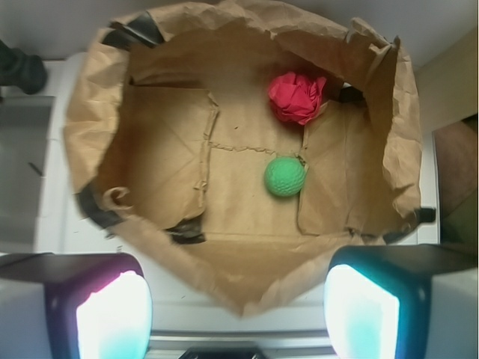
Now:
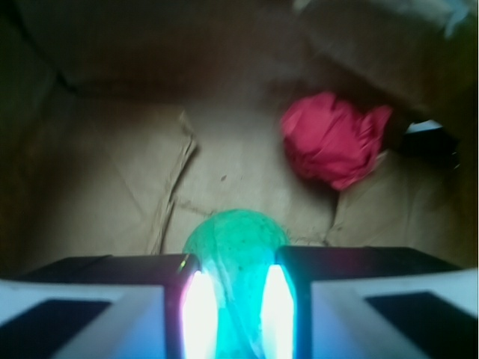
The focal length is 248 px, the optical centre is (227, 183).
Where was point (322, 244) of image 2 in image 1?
[297, 158]
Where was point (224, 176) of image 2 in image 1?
[236, 127]
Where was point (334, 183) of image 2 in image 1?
[299, 122]
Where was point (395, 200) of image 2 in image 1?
[337, 129]
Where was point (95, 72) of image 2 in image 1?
[150, 70]
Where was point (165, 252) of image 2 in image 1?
[210, 172]
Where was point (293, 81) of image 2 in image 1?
[271, 63]
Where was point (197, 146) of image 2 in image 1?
[219, 111]
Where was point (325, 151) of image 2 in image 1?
[292, 105]
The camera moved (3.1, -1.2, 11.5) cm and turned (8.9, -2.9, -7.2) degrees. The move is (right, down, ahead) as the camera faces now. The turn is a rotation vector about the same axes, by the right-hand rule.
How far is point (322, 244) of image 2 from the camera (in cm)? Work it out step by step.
Same point in image 1: (297, 158)
Lens distortion: small
Corrected for the turn = (297, 158) rotated by (-8.9, 2.9, 7.2) degrees = (311, 206)
Shift in y = 206 − 244 = -38 px
Pixels from centre = 206 − 183 = 23 px
Depth = (focal length × move down − pixels from centre × move ahead) / shift = (248 × (-1.2) − 23 × 11.5) / (-38) = (-297.6 − 264.5) / (-38) = -562.1 / (-38) = 14.8 cm
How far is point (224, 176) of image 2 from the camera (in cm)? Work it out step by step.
Same point in image 1: (236, 127)
Lens distortion: small
Corrected for the turn = (236, 127) rotated by (-8.9, 2.9, 7.2) degrees = (253, 169)
Shift in x = 253 − 224 = 29 px
Pixels from centre = 253 − 227 = 26 px
Depth = (focal length × move right − pixels from centre × move ahead) / shift = (248 × 3.1 − 26 × 11.5) / 29 = (768.8 − 299) / 29 = 469.8 / 29 = 16.2 cm
